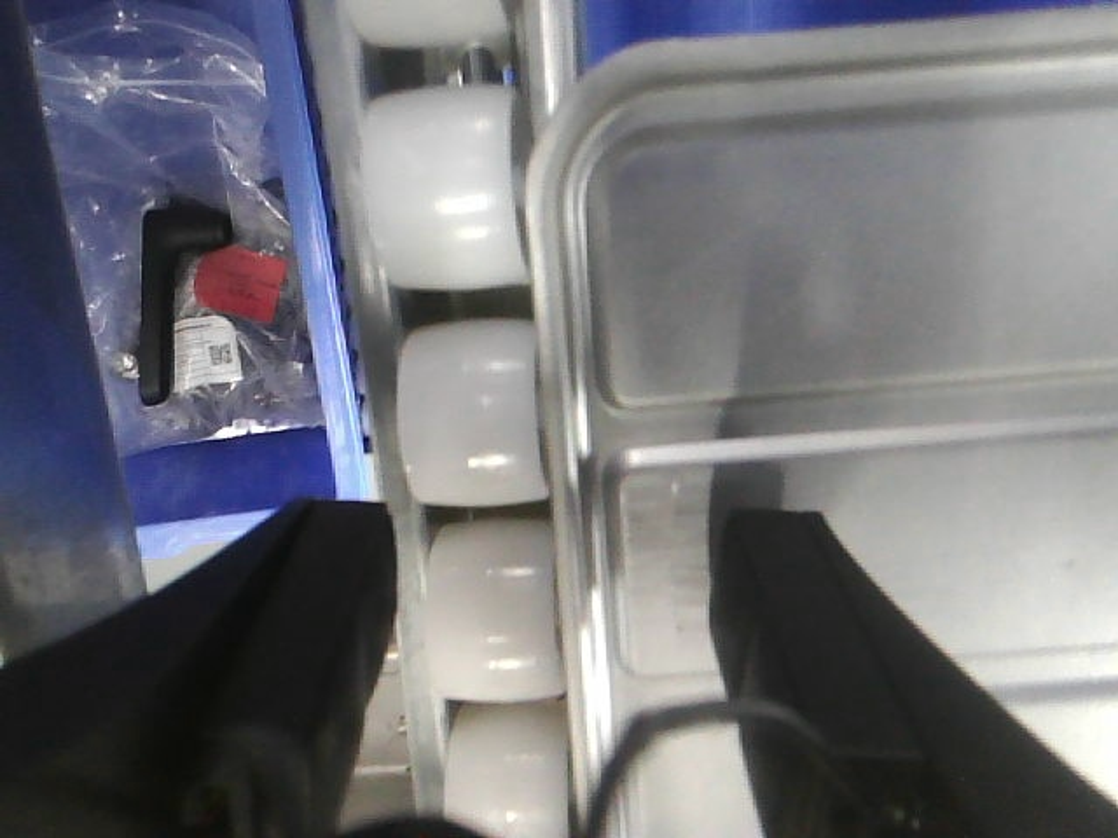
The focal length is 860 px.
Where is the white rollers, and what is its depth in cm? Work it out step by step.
Position in the image: (470, 409)
Edge pixels: (461, 322), (476, 506)
Span in the image = √((476 - 461)² + (506 - 322)²) = 185 px
True span ≈ 2.8 cm
Depth = focal length × true span / span in the image = 860 × 2.8 / 185 = 13.0 cm
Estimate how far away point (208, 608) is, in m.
0.08
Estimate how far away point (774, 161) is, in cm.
11.0
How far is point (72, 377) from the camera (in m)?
0.14
